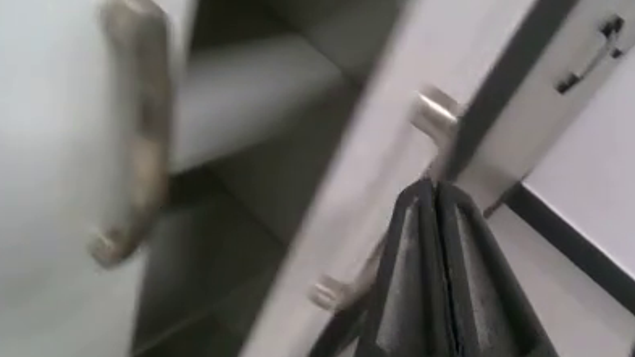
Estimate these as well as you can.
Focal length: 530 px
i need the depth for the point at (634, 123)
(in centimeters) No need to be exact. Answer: 118
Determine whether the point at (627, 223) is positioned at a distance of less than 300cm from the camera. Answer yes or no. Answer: yes
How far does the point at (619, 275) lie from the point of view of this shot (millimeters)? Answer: 1237
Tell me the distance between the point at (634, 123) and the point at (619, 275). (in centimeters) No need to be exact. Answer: 38
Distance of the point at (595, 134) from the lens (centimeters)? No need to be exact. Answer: 120
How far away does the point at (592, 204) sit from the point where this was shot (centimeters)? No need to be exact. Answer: 124
